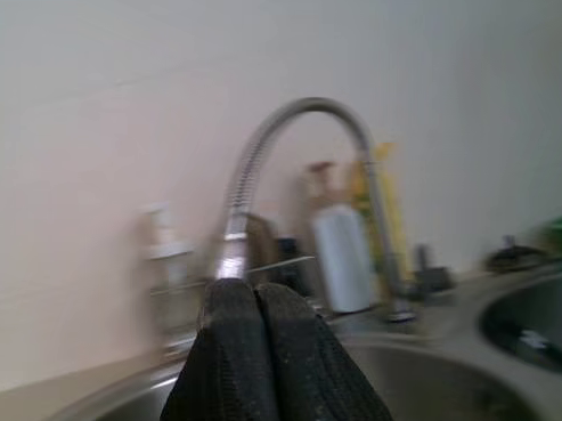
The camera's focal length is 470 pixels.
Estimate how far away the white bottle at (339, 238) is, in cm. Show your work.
Actual size ≈ 18.0 cm
Edge pixels: (322, 163), (357, 311)
Apparent size = √((357 - 322)² + (311 - 163)²) = 152 px
Depth = focal length × actual size / apparent size = 470 × 18.0 / 152 = 55.7 cm
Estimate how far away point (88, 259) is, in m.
0.576
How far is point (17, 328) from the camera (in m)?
0.576
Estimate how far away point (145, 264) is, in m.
0.581
